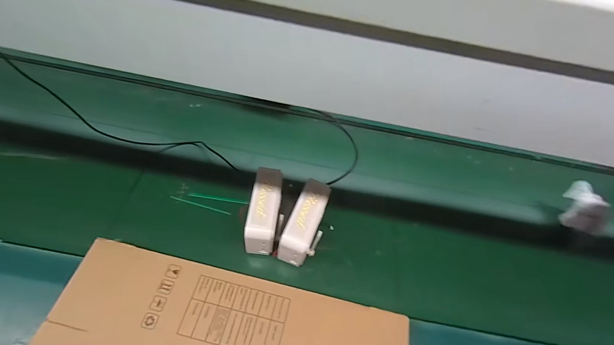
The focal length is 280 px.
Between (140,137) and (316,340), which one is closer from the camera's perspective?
(316,340)

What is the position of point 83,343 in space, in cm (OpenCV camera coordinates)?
(-33.6, 25.7, 42.5)

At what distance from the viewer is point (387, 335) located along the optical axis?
42.8 centimetres

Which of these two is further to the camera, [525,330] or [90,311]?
[525,330]

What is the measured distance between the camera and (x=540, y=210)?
0.62m

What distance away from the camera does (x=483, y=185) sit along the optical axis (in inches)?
25.73

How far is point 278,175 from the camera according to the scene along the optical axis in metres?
0.47

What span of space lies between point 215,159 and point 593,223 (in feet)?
2.44

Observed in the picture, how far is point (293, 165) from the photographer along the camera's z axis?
1.961 ft

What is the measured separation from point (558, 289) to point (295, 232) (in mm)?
620

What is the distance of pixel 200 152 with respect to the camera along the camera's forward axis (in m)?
0.58

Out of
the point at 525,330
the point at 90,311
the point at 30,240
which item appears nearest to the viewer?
the point at 90,311

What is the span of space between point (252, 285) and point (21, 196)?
49.1 cm

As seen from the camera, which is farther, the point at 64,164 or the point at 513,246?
the point at 513,246

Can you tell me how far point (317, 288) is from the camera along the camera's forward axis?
1.566 feet

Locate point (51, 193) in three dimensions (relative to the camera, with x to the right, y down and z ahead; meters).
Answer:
(-0.495, 0.041, 0.547)

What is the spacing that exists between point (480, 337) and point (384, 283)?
0.16 m

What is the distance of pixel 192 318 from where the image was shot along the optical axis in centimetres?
40.1

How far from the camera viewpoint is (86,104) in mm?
500

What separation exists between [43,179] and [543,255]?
1053 millimetres

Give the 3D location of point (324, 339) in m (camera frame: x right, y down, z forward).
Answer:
(0.028, 0.260, 0.440)

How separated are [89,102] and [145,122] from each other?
0.10 m

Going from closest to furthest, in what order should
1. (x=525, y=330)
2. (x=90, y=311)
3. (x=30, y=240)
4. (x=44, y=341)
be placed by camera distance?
(x=44, y=341)
(x=90, y=311)
(x=30, y=240)
(x=525, y=330)
